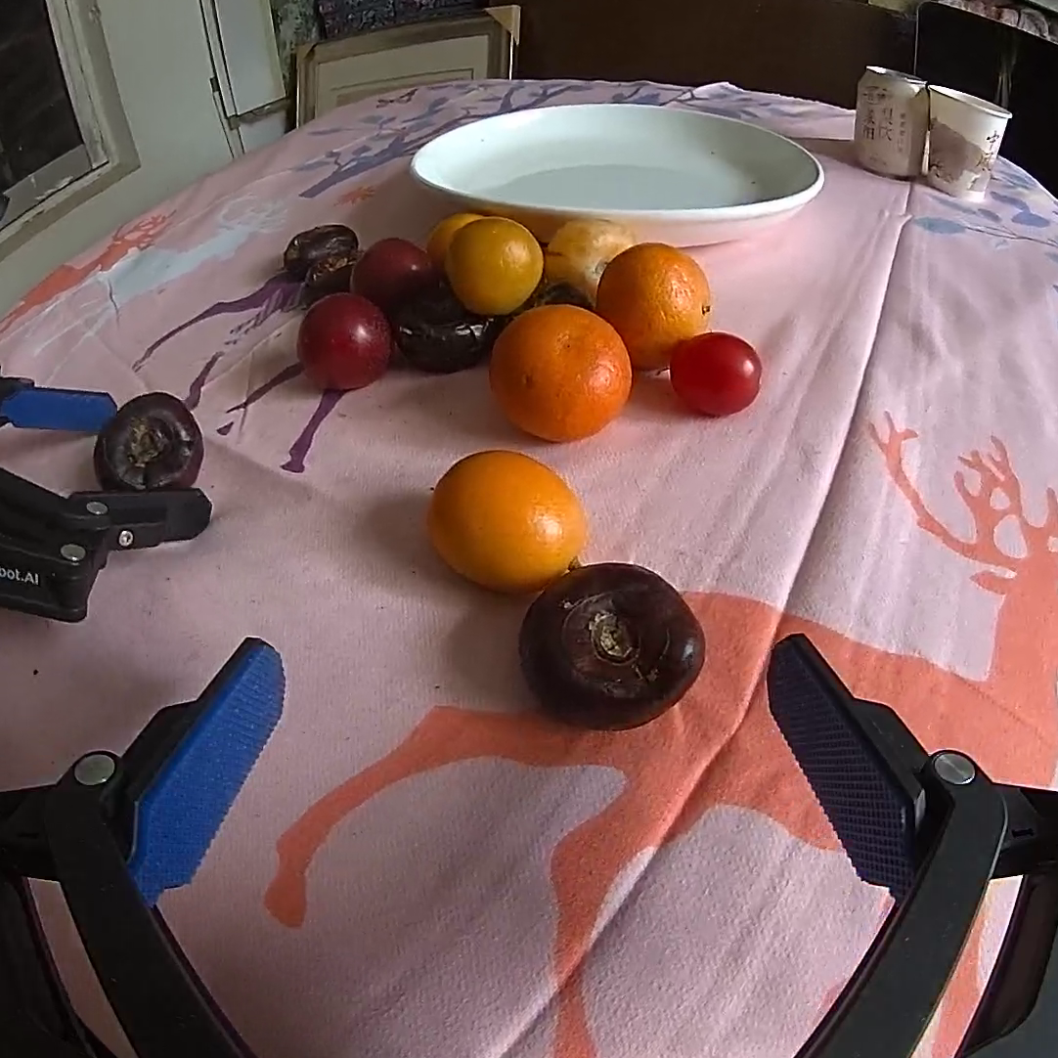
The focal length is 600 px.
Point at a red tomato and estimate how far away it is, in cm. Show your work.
Position in the image: (717, 374)
Edges: (715, 332), (715, 416)
Apparent size = 416 - 332 = 84 px
Real size: about 2.8 cm
Depth = focal length * real size / apparent size = 600 * 2.8 / 84 = 20.0 cm
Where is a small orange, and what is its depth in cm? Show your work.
Position in the image: (559, 365)
Edges: (490, 373), (631, 373)
Apparent size = 631 - 490 = 141 px
Real size: about 4.4 cm
Depth = focal length * real size / apparent size = 600 * 4.4 / 141 = 18.7 cm
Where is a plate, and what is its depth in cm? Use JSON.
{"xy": [689, 179], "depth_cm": 35.9}
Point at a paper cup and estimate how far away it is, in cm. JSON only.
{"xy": [966, 126], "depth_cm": 30.7}
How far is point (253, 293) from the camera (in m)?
0.312
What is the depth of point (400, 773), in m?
0.123
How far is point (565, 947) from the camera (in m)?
0.091
